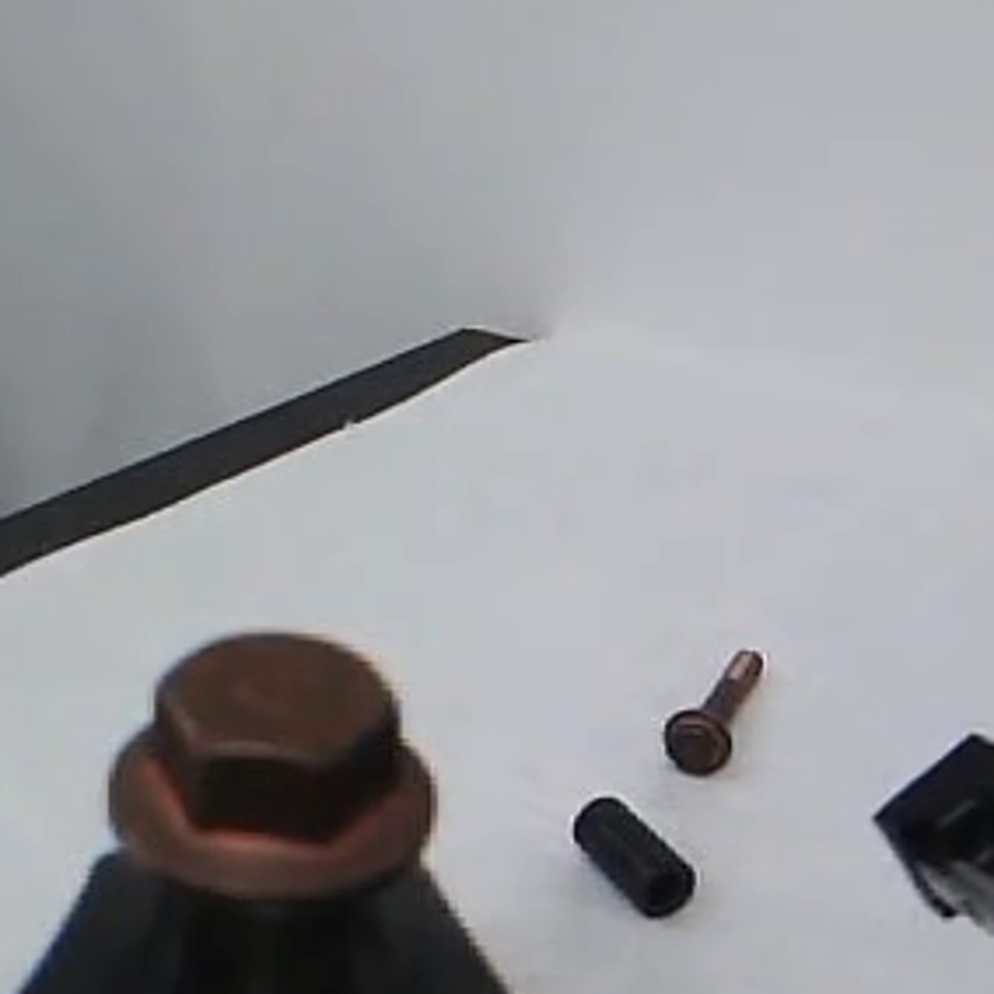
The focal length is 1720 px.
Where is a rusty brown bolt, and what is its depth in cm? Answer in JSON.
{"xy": [278, 785], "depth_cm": 9.4}
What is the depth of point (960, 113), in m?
0.690
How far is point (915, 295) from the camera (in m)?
0.734
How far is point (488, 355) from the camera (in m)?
0.883
